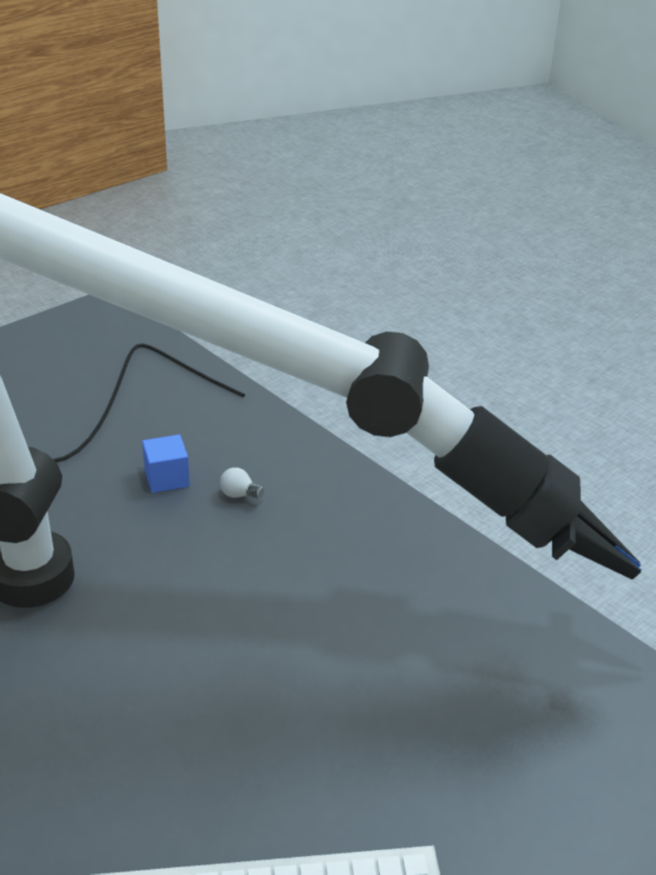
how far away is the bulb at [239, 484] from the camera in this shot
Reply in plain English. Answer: 1.16 m from the camera.
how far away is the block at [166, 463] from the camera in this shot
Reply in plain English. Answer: 1.17 m from the camera.
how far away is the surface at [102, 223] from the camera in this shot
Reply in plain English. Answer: 3.49 m from the camera.
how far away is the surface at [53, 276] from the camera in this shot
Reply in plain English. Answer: 0.85 m from the camera.
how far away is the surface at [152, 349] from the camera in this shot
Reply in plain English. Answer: 1.40 m from the camera.
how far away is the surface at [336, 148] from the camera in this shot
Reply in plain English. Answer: 4.02 m from the camera.
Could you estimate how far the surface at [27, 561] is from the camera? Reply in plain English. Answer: About 1.03 m.
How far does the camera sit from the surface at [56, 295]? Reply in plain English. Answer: Roughly 3.12 m from the viewpoint.
